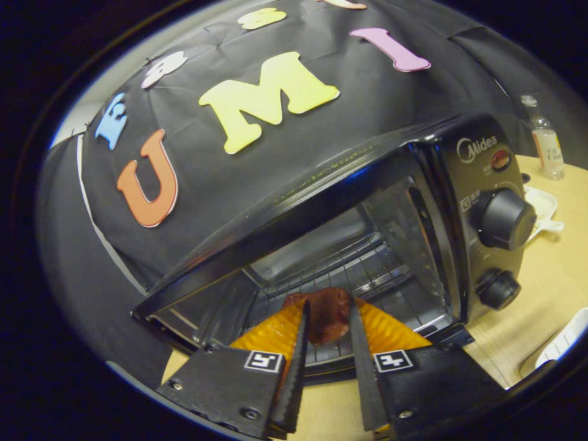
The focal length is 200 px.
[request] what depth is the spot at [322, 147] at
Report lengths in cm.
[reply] 46.0 cm
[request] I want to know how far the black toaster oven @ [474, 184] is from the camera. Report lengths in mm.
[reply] 53 mm
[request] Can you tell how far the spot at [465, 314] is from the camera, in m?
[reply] 0.084 m
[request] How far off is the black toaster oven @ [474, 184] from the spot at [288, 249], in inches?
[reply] 11.6 in
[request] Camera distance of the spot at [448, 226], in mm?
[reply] 68 mm
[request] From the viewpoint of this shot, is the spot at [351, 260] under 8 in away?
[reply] no
